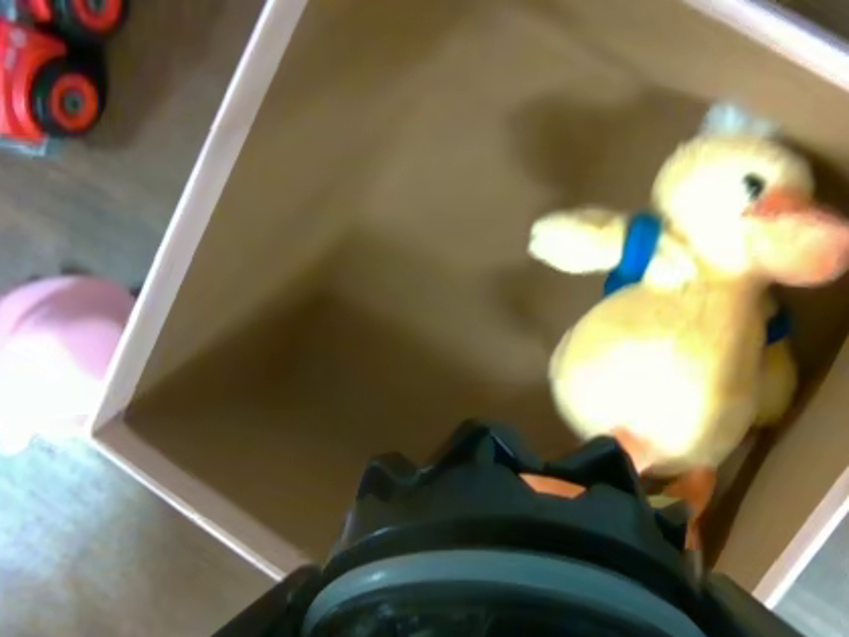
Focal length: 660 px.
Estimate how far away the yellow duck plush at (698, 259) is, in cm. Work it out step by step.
Real size ≈ 10.9 cm
Edges: (581, 435), (775, 144)
Size in the image = √((775 − 581)² + (435 − 144)²) = 350 px
Depth = focal length × real size / size in the image = 660 × 10.9 / 350 = 20.6 cm
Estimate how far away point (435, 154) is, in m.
0.266
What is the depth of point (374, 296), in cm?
27.7
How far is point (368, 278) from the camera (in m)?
0.277
